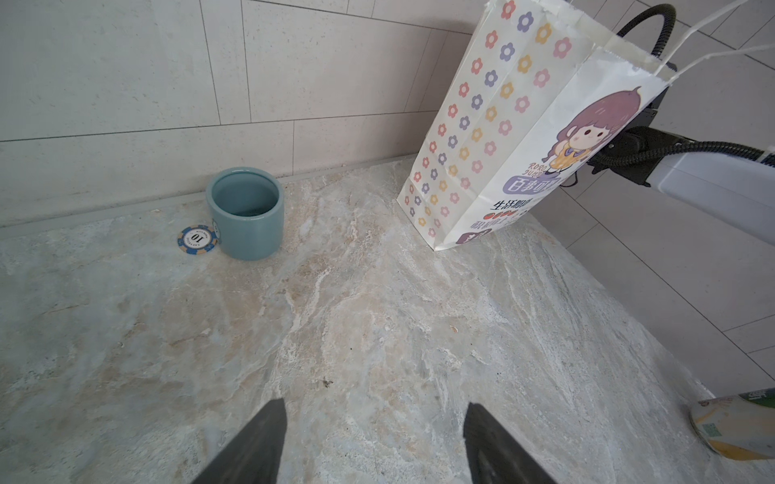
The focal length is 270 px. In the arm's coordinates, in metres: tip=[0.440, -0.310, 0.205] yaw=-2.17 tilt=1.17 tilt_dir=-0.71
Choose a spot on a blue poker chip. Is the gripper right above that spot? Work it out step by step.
Blue poker chip: at (197, 239)
Going straight down, the gripper lands at: (312, 465)
Gap right in the picture: about -0.169 m
Gap up in the picture: about 0.208 m
Picture right, in the arm's axes = (cos(yaw), sin(yaw)) = (cos(-2.17), sin(-2.17)) = (-0.564, -0.826)
Picture up, in the arm's axes = (-sin(yaw), cos(yaw)) = (0.826, -0.564)
Move = gap right * picture right + gap up * picture up = -0.169 * (-0.564, -0.826) + 0.208 * (0.826, -0.564) = (0.267, 0.022) m
Goal = tip + move = (0.440, -0.310) + (0.267, 0.022) = (0.707, -0.288) m
Length of the move = sqrt(0.267^2 + 0.022^2) = 0.268 m
Lined up (within 0.02 m)? 0.268 >= 0.02, so no
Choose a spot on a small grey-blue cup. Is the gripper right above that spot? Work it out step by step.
Small grey-blue cup: at (246, 202)
Going straight down, the gripper lands at: (312, 465)
Gap right in the picture: about -0.123 m
Gap up in the picture: about 0.250 m
Picture right, in the arm's axes = (cos(yaw), sin(yaw)) = (cos(-2.17), sin(-2.17)) = (-0.564, -0.826)
Picture up, in the arm's axes = (-sin(yaw), cos(yaw)) = (0.826, -0.564)
Move = gap right * picture right + gap up * picture up = -0.123 * (-0.564, -0.826) + 0.250 * (0.826, -0.564) = (0.276, -0.039) m
Goal = tip + move = (0.440, -0.310) + (0.276, -0.039) = (0.716, -0.349) m
Length of the move = sqrt(0.276^2 + (-0.039)^2) = 0.279 m
Lined up (within 0.02 m)? 0.279 >= 0.02, so no
